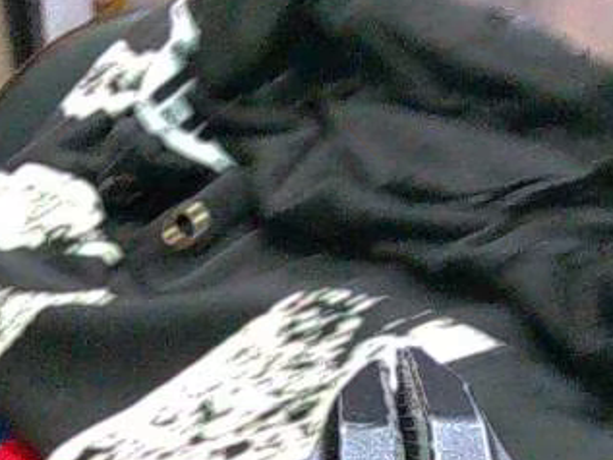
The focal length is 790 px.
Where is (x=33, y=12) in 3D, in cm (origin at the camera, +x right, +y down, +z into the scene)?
(-35.4, -28.1, 103.8)

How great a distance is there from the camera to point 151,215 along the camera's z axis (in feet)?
0.914

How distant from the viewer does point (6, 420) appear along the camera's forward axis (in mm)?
209

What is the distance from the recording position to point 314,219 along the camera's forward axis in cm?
25.5

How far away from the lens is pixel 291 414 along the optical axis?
0.177m

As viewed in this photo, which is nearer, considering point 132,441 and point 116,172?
point 132,441

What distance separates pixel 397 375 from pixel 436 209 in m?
0.156

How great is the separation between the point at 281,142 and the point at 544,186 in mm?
94

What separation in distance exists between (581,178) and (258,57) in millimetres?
128

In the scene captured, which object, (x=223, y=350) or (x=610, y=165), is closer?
(x=223, y=350)

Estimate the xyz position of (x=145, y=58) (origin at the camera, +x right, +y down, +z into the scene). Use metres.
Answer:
(-0.063, -0.067, 0.316)

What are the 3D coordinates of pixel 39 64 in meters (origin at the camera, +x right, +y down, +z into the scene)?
(-0.136, -0.084, 0.408)

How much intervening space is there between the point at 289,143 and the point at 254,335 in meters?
0.110

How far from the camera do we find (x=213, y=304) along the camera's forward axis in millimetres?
207

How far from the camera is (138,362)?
202 millimetres

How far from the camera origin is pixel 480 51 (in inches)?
12.50

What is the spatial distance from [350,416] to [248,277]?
149mm

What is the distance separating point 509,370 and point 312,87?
16.5 cm

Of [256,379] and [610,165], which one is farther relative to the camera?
[610,165]

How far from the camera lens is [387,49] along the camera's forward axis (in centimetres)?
31.8

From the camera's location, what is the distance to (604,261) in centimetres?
22.9
